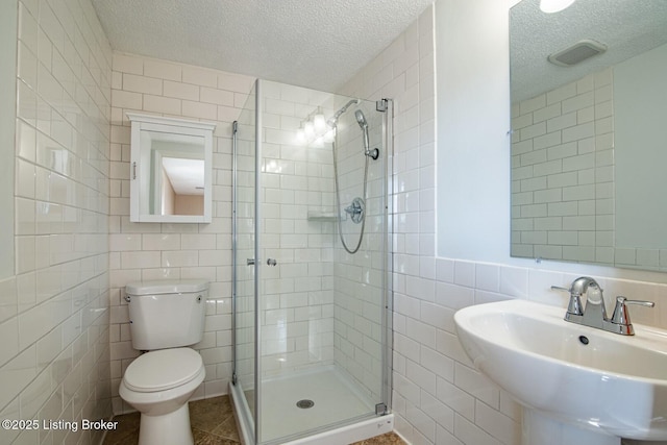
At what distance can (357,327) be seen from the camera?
2.03 metres

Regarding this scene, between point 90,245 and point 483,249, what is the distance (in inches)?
75.2

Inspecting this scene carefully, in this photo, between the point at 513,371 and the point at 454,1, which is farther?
the point at 454,1

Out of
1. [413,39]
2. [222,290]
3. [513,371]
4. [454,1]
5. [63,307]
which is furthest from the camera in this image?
[222,290]

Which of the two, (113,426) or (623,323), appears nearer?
(623,323)

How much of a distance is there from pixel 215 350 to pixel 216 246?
754 mm

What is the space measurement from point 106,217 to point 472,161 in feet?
6.98

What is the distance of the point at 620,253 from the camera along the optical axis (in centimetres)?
91

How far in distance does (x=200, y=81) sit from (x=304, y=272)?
5.13 feet

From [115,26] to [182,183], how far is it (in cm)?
95

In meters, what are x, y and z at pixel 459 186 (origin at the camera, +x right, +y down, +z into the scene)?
(0.59, -0.17, 1.43)

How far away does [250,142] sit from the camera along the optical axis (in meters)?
1.79

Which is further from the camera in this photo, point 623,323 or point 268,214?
point 268,214

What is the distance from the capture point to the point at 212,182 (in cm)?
217

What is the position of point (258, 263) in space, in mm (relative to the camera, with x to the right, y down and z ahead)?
(-407, 222, 1657)

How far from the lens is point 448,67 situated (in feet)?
4.87

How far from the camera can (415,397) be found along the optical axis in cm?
163

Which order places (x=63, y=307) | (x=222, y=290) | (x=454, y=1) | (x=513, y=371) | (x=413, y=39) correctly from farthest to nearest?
(x=222, y=290) → (x=413, y=39) → (x=454, y=1) → (x=63, y=307) → (x=513, y=371)

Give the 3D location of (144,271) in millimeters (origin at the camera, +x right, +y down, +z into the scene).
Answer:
(-1262, 327, 2027)

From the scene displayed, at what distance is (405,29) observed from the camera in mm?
1765

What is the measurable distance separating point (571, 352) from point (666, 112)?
714mm

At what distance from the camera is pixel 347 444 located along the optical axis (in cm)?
165

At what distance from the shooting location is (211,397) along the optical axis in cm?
218
